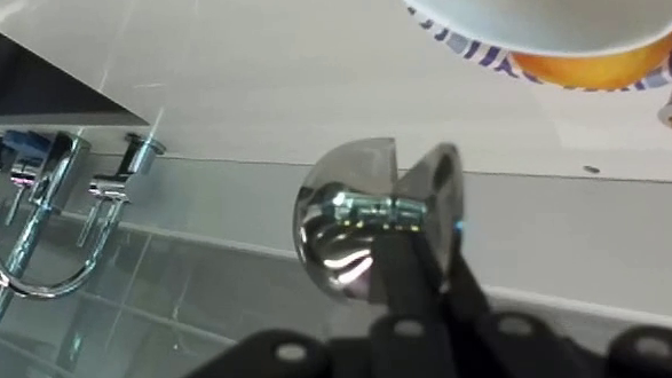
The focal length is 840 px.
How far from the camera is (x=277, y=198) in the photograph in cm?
84.5

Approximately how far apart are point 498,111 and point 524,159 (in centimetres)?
7.7

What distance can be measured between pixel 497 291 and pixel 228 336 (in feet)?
0.957

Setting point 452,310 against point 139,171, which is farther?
point 139,171

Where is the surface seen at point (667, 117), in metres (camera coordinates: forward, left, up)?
(0.419, -0.158, 0.034)

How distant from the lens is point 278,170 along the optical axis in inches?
33.79

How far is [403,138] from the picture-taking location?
684mm

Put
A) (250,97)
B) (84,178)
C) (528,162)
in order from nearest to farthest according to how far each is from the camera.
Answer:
(528,162) < (250,97) < (84,178)

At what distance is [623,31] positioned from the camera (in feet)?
0.804

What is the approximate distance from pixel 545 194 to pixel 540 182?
0.036 feet

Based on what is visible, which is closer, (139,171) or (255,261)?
(255,261)

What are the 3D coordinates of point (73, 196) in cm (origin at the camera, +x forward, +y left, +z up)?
(100.8, 32.2, -0.9)

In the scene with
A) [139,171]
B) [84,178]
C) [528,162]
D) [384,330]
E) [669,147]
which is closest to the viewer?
[384,330]

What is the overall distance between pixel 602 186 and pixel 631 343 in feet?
1.732

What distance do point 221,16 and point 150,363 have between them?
44.4 cm

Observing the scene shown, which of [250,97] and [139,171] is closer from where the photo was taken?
[250,97]

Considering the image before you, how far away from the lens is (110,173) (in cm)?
96.7

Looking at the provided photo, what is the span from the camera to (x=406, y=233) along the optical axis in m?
0.168

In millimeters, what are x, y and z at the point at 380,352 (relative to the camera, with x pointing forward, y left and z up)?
(122, -6, -24)

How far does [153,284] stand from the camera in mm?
921

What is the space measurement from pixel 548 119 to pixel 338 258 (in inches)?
16.38

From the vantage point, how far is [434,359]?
12.1 cm

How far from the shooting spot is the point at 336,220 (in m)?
0.187
